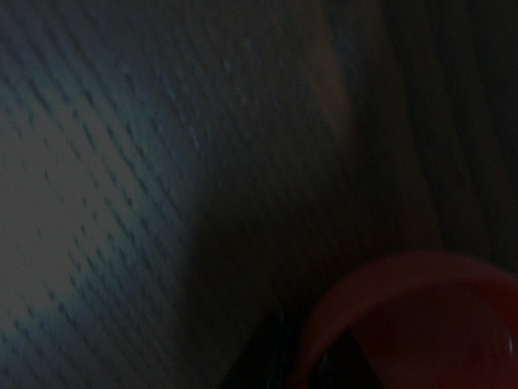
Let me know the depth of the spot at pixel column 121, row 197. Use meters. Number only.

0.09

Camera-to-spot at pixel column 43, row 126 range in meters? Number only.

0.08

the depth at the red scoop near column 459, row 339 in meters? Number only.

0.10

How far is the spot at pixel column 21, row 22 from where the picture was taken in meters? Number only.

0.08

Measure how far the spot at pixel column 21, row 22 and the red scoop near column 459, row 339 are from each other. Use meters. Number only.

0.12

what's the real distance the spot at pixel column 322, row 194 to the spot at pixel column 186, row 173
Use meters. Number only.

0.03

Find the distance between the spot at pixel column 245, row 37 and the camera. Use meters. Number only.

0.08

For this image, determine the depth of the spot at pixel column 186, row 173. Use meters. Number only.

0.09

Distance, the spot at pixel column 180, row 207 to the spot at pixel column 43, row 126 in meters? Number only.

0.03

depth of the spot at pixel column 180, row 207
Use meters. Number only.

0.09

